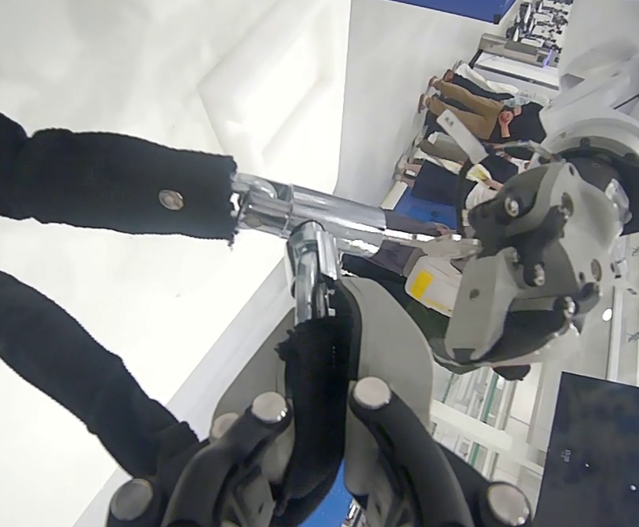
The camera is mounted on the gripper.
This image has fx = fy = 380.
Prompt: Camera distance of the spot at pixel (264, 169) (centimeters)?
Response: It's roughly 53.6 cm from the lens.

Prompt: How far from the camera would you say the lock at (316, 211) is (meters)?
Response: The depth is 0.122 m.

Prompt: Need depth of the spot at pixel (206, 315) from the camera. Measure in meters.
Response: Estimated at 0.639 m.

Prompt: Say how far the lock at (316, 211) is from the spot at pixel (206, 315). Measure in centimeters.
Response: They're about 55.9 cm apart.

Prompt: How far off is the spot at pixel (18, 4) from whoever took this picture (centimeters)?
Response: Roughly 24.8 cm from the viewpoint.

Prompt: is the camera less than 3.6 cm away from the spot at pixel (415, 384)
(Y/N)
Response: N.

